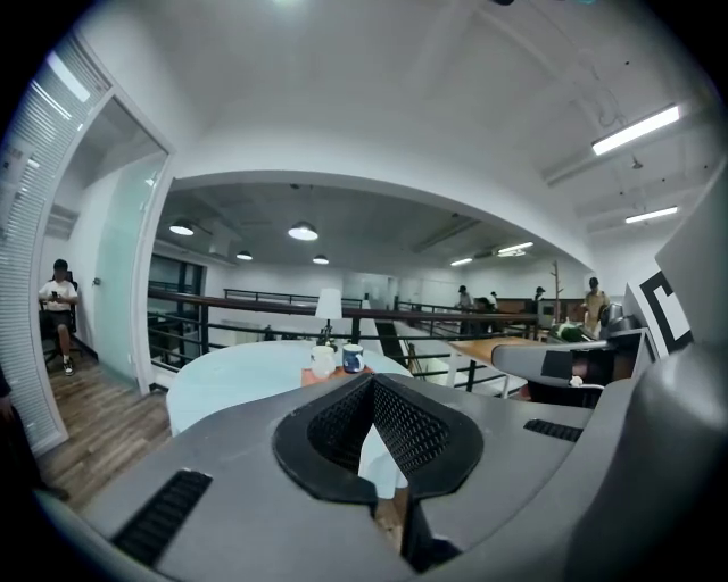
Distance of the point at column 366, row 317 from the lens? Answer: 1.38 metres.
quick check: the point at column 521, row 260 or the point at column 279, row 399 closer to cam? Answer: The point at column 279, row 399.
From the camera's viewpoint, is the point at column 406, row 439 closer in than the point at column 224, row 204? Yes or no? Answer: Yes.
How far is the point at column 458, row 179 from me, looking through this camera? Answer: 1.58 metres.
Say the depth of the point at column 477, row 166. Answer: 1.66 metres.
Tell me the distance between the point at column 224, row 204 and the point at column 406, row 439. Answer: 5.00 metres.
